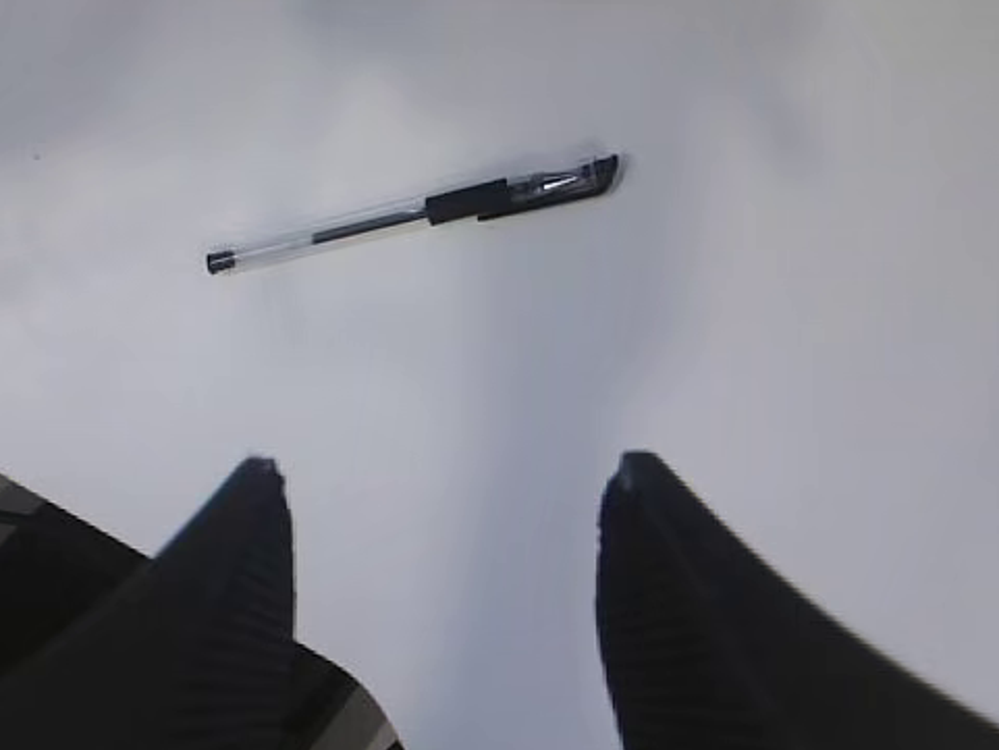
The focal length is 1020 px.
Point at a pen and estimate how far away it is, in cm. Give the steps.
Position in the image: (507, 196)
Endpoints: (207, 260), (615, 174)
Size in pixels = √((615 - 207)² + (260 - 174)²) = 417 px
True size ≈ 15.0 cm
Depth = focal length · true size / size in pixels = 1020 · 15.0 / 417 = 36.7 cm
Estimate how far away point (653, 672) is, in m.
0.10
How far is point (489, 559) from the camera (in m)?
0.36
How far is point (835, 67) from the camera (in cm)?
34.4
